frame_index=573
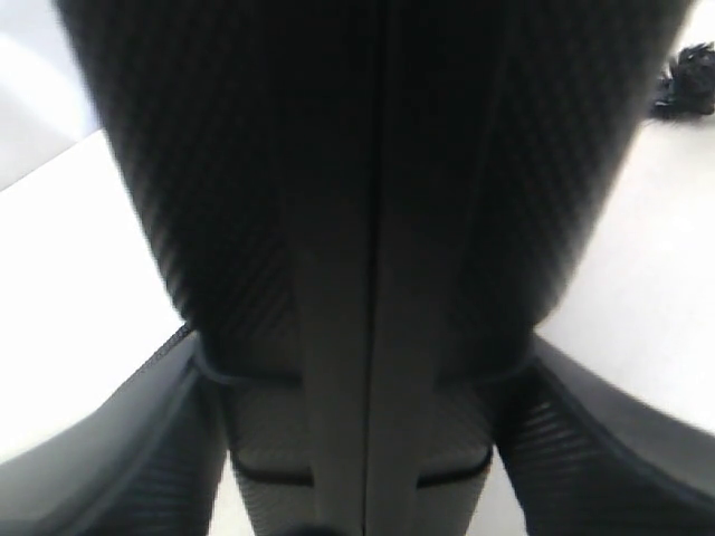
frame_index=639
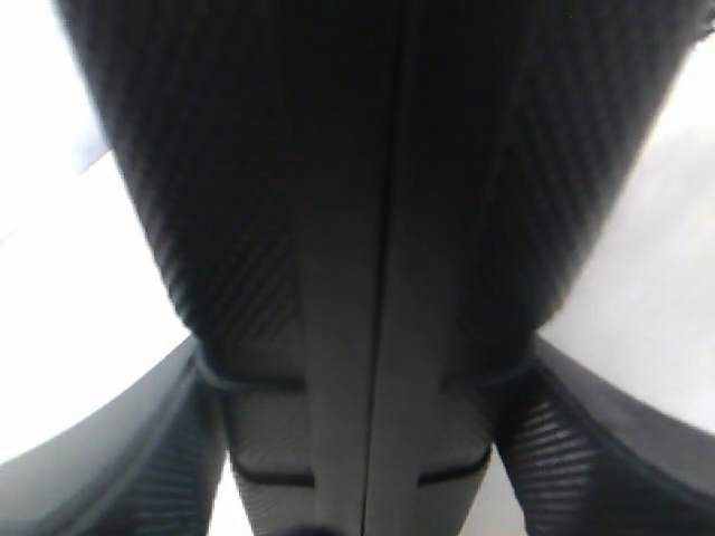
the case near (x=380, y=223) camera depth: 6.9 cm.
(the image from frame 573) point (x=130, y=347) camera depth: 26.0 cm.
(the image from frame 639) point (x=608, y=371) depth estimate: 17.5 cm.
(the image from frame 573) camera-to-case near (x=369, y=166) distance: 5.8 cm.
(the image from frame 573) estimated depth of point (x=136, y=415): 7.5 cm.
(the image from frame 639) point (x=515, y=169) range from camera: 6.6 cm.
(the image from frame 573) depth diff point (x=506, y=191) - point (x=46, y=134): -35.1 cm.
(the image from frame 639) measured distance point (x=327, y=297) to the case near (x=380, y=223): 1.5 cm.
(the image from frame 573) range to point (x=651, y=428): 7.0 cm.
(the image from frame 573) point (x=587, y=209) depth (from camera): 6.7 cm.
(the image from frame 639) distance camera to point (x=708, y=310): 17.1 cm.
